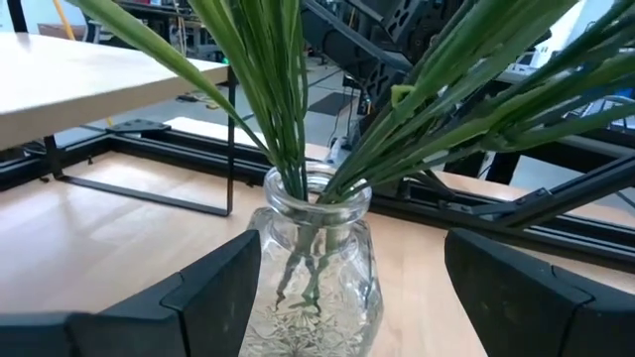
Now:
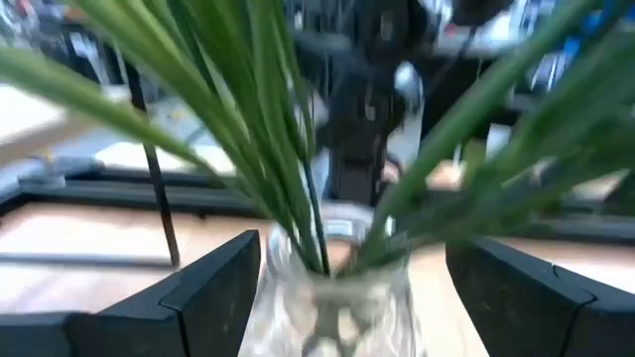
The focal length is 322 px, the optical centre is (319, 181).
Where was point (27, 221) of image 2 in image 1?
[110, 163]
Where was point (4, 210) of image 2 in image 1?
[95, 152]
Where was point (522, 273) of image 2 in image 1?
on the gripper
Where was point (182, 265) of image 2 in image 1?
[234, 215]
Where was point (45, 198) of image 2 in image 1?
[124, 148]
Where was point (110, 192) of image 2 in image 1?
[178, 151]
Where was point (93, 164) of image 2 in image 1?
[163, 127]
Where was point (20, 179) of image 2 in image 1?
[107, 129]
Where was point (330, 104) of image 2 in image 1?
[378, 102]
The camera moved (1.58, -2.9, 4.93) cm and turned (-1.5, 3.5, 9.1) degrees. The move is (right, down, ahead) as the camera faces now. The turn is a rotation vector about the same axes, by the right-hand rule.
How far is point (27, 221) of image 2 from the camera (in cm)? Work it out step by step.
Match in image 1: (110, 163)
Lens distortion: small
With the camera's turn undone = (110, 163) rotated by (1.5, -3.5, -9.1) degrees = (80, 190)
Disparity in x = 80 - 27 = 53 px
Pixels from centre = 80 - 319 = -239 px
Depth = (focal length * move right - pixels from centre * move ahead) / disparity = (322 * 1.58 - (-239) * 4.93) / 53 = (508.76 - (-1178.27)) / 53 = 1687.03 / 53 = 31.8 cm
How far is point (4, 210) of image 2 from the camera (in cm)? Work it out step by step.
Match in image 1: (95, 152)
Lens distortion: small
With the camera's turn undone = (95, 152) rotated by (1.5, -3.5, -9.1) degrees = (62, 181)
Disparity in x = 62 - 4 = 58 px
Pixels from centre = 62 - 319 = -257 px
Depth = (focal length * move right - pixels from centre * move ahead) / disparity = (322 * 1.58 - (-257) * 4.93) / 58 = (508.76 - (-1267.01)) / 58 = 1775.77 / 58 = 30.6 cm
